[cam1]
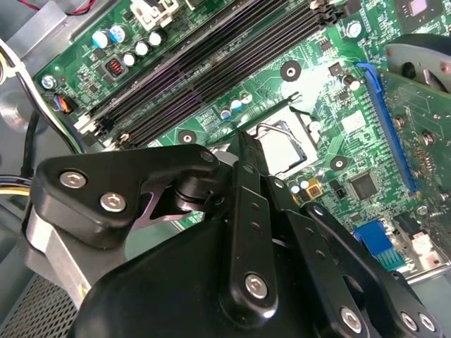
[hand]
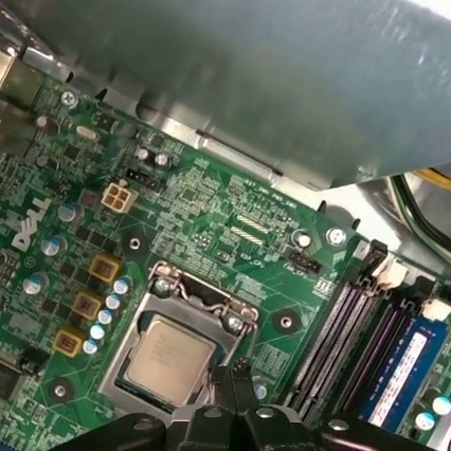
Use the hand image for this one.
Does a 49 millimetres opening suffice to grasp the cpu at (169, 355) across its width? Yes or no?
Yes.
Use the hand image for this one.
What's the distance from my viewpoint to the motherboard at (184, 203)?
187 millimetres.
